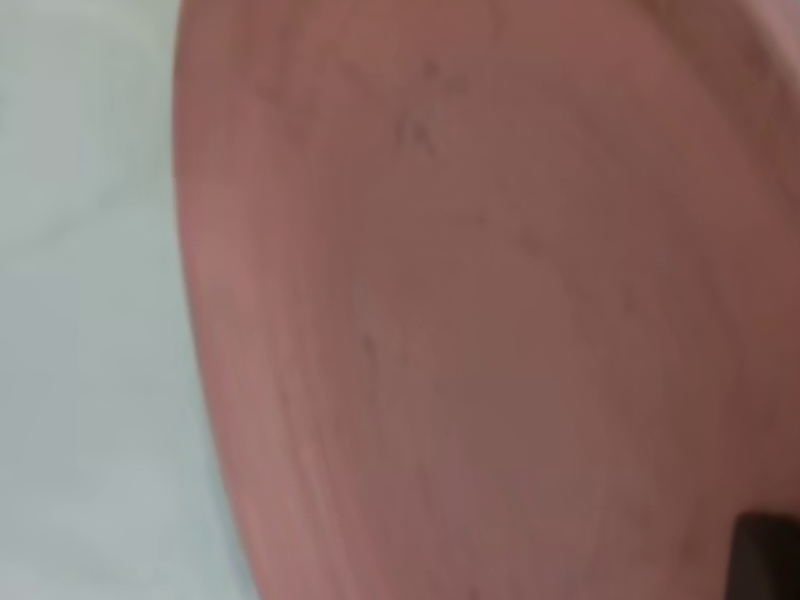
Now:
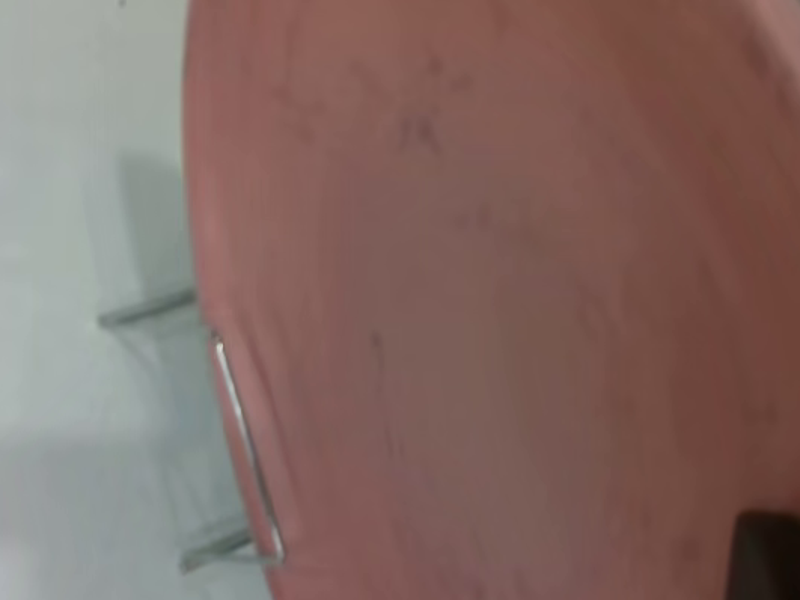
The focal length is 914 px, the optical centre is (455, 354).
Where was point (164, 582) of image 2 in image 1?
out of view
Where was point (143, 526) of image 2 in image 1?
out of view
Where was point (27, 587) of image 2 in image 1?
out of view
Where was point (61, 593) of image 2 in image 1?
out of view
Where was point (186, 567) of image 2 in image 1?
out of view
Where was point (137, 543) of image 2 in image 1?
out of view
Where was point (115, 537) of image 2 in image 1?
out of view
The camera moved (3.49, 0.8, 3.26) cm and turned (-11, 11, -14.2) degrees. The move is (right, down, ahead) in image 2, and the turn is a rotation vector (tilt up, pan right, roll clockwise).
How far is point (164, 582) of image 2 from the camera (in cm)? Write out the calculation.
Same point in image 1: out of view, so can't triangulate
Depth: about 31.4 cm
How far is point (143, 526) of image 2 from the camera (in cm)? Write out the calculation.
Same point in image 1: out of view, so can't triangulate
Depth: about 31.2 cm
